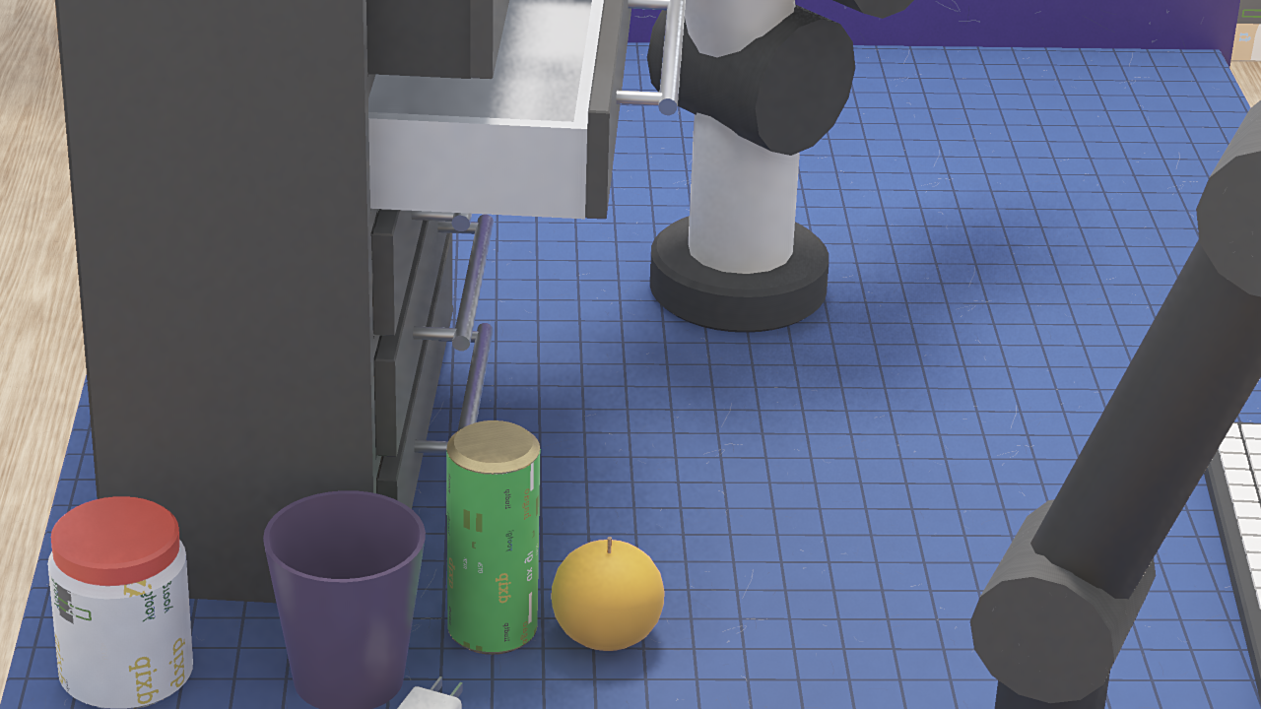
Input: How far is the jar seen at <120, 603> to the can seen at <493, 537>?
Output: 21 centimeters
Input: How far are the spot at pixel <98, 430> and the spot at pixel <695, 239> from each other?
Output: 52 centimeters
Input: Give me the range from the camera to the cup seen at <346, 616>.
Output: 150 centimeters
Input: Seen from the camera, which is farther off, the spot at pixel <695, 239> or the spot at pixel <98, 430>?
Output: the spot at pixel <695, 239>
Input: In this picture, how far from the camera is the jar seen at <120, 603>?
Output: 150 centimeters
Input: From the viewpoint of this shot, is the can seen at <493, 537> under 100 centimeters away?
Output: no
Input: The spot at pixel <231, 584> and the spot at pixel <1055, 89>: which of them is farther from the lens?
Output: the spot at pixel <1055, 89>
